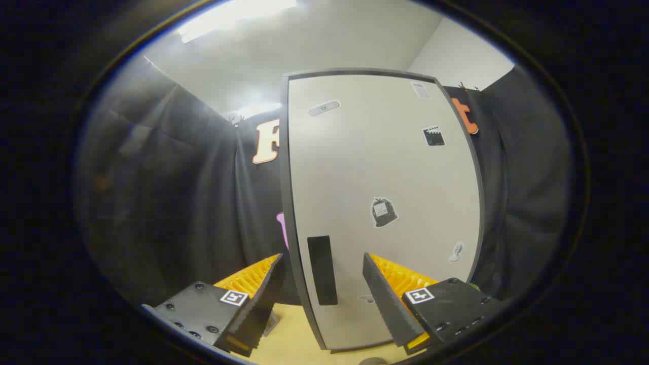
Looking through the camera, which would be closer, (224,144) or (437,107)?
(437,107)

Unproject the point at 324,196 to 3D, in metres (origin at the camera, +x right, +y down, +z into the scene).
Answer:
(-0.004, 0.011, 0.196)

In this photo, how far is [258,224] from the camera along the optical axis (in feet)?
2.39

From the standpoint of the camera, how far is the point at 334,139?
207 mm

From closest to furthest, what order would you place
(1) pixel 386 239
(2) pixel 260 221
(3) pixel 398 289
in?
(3) pixel 398 289
(1) pixel 386 239
(2) pixel 260 221

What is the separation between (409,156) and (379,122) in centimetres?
7.0

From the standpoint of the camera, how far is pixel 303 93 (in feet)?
0.72

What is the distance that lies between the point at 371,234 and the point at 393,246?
1.35 inches

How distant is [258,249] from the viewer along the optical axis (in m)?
0.71

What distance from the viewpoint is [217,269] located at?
21.75 inches

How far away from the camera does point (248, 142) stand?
84.6 cm

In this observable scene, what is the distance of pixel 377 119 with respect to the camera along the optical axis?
212 mm

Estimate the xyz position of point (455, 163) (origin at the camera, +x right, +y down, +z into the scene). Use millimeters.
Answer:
(199, -46, 201)

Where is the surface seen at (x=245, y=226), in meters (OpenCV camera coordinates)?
(-0.416, 0.217, 0.740)

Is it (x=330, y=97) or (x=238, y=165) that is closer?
(x=330, y=97)

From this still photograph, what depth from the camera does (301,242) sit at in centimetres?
18.7

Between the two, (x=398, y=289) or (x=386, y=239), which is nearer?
(x=398, y=289)

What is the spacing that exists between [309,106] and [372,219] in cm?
20.1

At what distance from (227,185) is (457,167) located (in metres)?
0.91

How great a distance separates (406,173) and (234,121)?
1.14 meters

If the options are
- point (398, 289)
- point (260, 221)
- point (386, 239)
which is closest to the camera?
point (398, 289)

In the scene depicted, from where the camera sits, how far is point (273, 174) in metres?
0.76

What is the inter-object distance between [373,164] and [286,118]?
14.1cm
